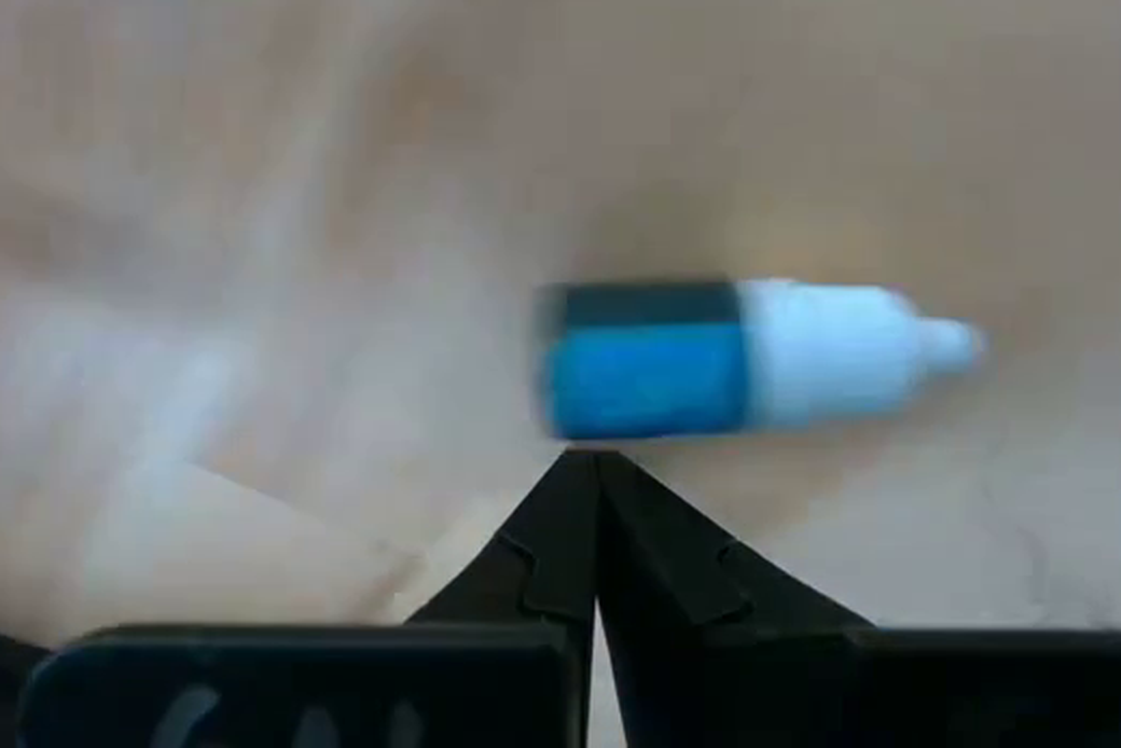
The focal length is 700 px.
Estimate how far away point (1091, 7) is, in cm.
6.7
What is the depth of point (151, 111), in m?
0.077
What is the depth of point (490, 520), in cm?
11.8
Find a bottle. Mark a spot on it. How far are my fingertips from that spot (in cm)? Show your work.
Where the fingertips would meet: pixel (602, 489), depth ≈ 11.0 cm
Bottle: pixel (684, 358), depth ≈ 8.3 cm
Forward = object depth - fingertip depth = 8.3 - 11.0 = -2.7 cm
Right of the fingertips ≈ 0.7 cm
Down from the fingertips ≈ -2.0 cm
Total distance = √(forward² + right² + down²) = √((-2.7)² + 0.7² + (-2.0)²) = 3.4 cm
